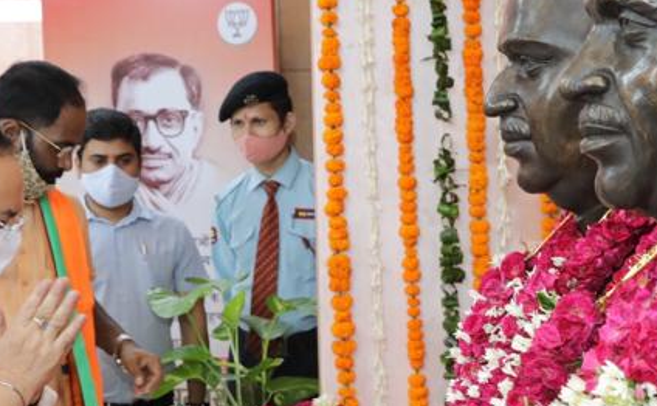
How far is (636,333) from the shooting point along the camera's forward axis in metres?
1.48

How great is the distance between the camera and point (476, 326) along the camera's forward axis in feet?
7.53

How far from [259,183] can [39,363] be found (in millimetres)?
3073

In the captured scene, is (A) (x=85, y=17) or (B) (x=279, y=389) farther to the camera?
(A) (x=85, y=17)

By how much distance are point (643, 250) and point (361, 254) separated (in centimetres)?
228

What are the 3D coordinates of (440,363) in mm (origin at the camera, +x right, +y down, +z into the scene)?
(338, 482, 4121)

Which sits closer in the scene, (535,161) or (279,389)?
(535,161)

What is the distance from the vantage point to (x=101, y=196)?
16.7 ft

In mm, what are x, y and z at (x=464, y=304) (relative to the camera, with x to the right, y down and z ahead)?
(408, 305, 4130)

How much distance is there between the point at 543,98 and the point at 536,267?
1.23ft

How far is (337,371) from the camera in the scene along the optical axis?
411 centimetres

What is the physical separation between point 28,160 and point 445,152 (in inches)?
47.8

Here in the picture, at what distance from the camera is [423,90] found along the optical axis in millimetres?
4080

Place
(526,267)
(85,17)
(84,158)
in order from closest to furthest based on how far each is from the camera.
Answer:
(526,267) → (84,158) → (85,17)

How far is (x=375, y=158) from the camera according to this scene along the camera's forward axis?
4.09 meters

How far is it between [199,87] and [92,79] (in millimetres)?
559

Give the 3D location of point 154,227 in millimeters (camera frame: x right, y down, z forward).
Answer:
(-650, 91, 5175)

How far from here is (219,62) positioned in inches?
264

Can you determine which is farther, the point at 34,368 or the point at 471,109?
the point at 471,109

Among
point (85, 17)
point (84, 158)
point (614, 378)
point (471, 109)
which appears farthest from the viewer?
point (85, 17)

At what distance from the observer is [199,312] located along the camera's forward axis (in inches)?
181

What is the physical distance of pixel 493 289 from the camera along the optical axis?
92.9 inches

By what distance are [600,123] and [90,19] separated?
5616 millimetres
